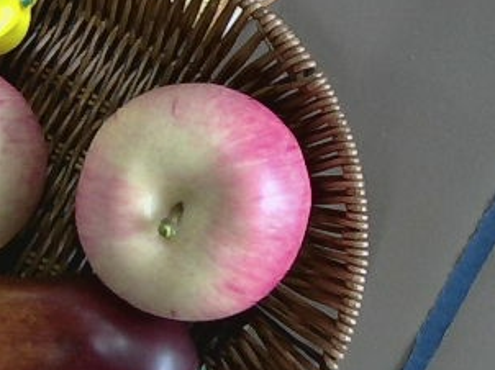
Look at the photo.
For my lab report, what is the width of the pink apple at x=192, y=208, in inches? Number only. 3.0
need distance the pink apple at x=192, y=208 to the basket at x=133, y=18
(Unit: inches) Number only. 4.1
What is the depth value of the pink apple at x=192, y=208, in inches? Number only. 9.6
